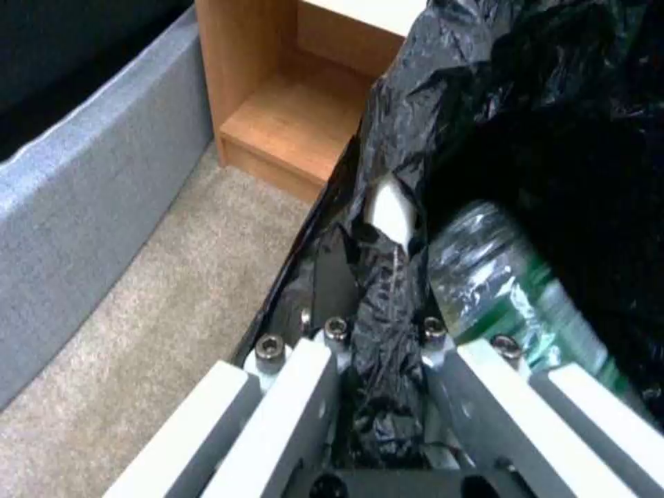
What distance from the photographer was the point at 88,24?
42.6 centimetres

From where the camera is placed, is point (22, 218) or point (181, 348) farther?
point (181, 348)

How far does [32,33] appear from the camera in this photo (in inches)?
14.72

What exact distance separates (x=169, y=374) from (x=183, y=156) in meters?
0.291

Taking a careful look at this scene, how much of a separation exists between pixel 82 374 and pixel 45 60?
0.965 ft

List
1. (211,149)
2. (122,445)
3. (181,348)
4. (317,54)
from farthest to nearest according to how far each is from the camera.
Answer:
(317,54)
(211,149)
(181,348)
(122,445)

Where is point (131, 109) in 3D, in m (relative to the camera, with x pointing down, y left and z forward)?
(-0.143, 0.277, 0.464)

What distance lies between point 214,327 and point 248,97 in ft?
1.177

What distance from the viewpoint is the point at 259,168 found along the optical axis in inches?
25.19

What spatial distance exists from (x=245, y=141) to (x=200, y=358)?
11.64 inches

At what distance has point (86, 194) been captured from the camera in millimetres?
428

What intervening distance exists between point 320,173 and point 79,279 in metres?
0.369

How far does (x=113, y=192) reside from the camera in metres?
0.467

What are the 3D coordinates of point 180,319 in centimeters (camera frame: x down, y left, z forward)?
(7.9, 22.1, 49.5)

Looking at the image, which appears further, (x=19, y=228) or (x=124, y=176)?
(x=124, y=176)

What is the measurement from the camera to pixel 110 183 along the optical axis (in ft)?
1.502

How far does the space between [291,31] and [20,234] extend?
1.896 ft

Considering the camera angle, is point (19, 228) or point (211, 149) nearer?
point (19, 228)

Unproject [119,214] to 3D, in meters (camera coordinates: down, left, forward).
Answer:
(-0.036, 0.306, 0.486)

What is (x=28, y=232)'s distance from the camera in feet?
1.221

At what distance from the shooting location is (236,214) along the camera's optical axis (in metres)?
0.605

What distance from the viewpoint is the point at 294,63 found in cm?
75.2

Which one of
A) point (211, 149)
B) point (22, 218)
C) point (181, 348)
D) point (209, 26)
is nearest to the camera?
point (22, 218)
